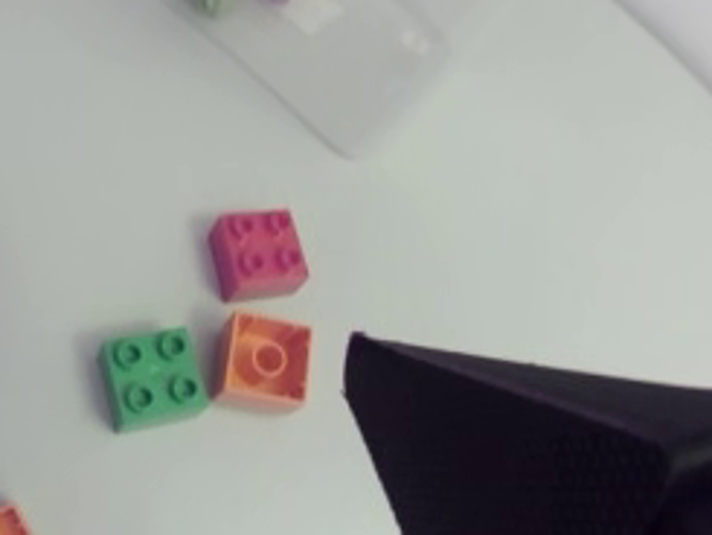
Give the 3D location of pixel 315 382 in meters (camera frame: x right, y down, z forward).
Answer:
(-0.015, 0.047, 0.270)

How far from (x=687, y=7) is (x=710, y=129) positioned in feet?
0.38

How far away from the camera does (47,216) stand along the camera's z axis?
0.806ft

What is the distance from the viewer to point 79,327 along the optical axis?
0.770ft

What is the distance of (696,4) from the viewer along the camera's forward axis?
0.54m

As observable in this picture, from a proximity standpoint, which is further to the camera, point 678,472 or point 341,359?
point 341,359

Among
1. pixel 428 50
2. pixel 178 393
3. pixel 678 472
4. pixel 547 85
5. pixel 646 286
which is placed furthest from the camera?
pixel 547 85

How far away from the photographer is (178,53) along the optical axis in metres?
0.31

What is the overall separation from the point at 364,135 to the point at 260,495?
0.17 meters

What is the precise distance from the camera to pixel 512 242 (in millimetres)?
354

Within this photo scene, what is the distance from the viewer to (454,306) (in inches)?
12.53

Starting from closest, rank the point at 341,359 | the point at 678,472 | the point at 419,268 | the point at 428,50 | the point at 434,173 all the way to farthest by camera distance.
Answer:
1. the point at 678,472
2. the point at 428,50
3. the point at 341,359
4. the point at 419,268
5. the point at 434,173

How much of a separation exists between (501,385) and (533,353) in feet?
0.89

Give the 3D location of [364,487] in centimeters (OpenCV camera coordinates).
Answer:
(0.8, 8.9, 26.1)

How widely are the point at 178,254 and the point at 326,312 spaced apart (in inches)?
2.69

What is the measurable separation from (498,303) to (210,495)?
171 millimetres

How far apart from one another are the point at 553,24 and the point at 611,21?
96 millimetres

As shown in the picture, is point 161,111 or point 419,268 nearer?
point 161,111

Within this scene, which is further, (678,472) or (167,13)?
(167,13)

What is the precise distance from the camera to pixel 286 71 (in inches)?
12.03

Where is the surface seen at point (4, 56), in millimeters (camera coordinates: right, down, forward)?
(-161, -98, 265)

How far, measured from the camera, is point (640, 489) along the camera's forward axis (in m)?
0.05

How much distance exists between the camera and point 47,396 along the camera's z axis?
0.22m
